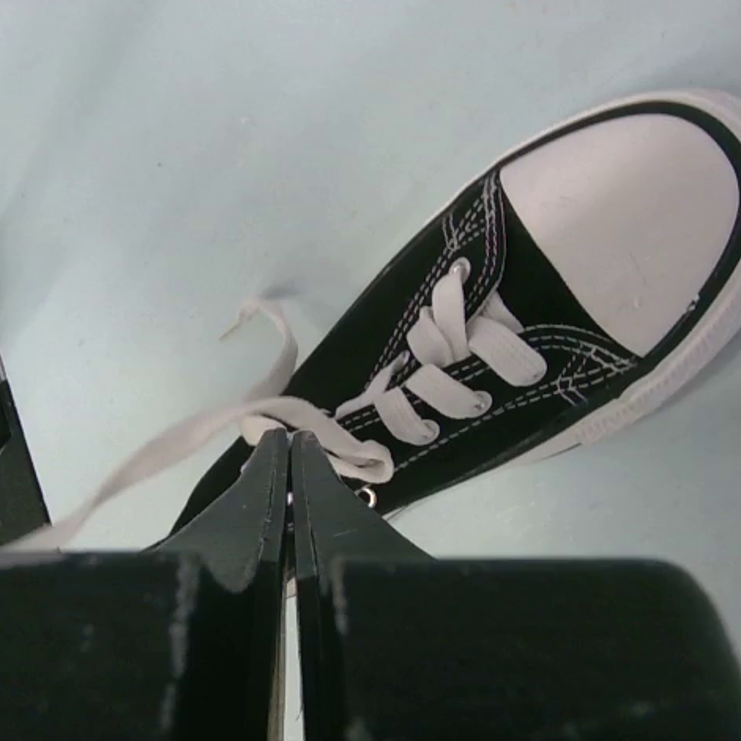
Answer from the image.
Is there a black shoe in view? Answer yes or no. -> yes
